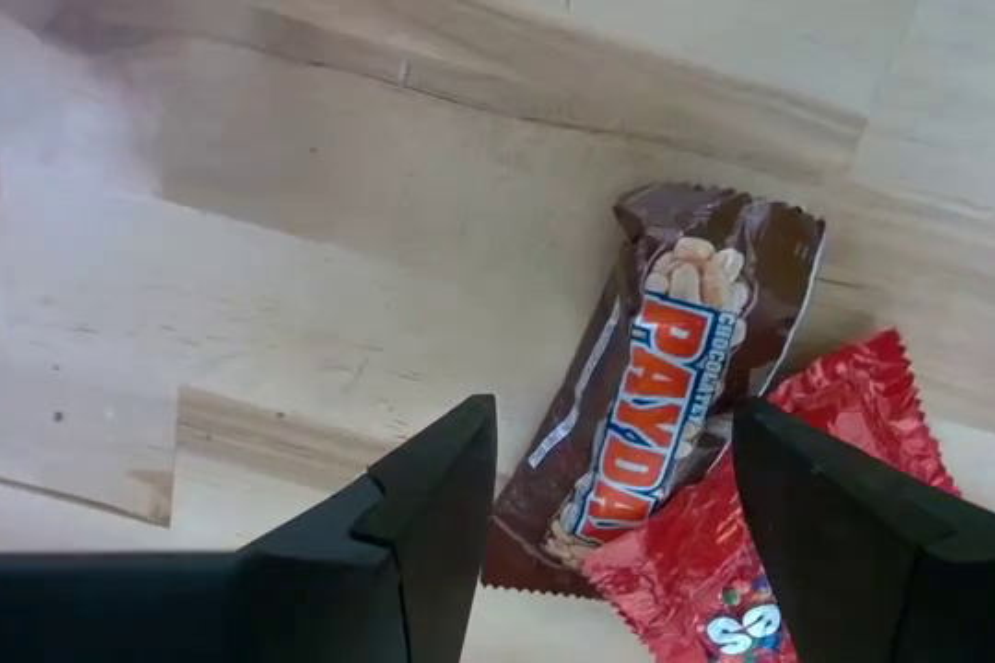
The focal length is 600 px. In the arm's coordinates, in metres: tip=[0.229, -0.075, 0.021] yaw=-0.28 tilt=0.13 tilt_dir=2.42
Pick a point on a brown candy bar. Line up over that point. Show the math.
Brown candy bar: pixel (695, 315)
Spot straight below the gripper: (631, 418)
Offset right in the image ≈ 0.011 m
Offset up in the image ≈ 0.020 m
Image right, in the arm's axes = (cos(yaw), sin(yaw)) = (cos(-0.28), sin(-0.28)) = (0.961, -0.276)
Image up, in the arm's axes = (-sin(yaw), cos(yaw)) = (0.276, 0.961)
Move = offset right * image right + offset up * image up = 0.011 * (0.961, -0.276) + 0.020 * (0.276, 0.961) = (0.016, 0.016) m
New position = tip + move = (0.229, -0.075) + (0.016, 0.016) = (0.245, -0.059) m
Length of the move = sqrt(0.016^2 + 0.016^2) = 0.023 m
Already lined up (within 0.02 m)? 0.023 >= 0.02, so no
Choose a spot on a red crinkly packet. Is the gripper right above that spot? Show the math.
Red crinkly packet: pixel (678, 573)
Spot straight below the gripper: (631, 418)
Offset right in the image ≈ 0.011 m
Offset up in the image ≈ -0.043 m
Image right, in the arm's axes = (cos(yaw), sin(yaw)) = (cos(-0.28), sin(-0.28)) = (0.961, -0.276)
Image up, in the arm's axes = (-sin(yaw), cos(yaw)) = (0.276, 0.961)
Move = offset right * image right + offset up * image up = 0.011 * (0.961, -0.276) + (-0.043) * (0.276, 0.961) = (-0.001, -0.044) m
New position = tip + move = (0.229, -0.075) + (-0.001, -0.044) = (0.228, -0.119) m
Length of the move = sqrt((-0.001)^2 + (-0.044)^2) = 0.044 m
Lined up (within 0.02 m)? 0.044 >= 0.02, so no
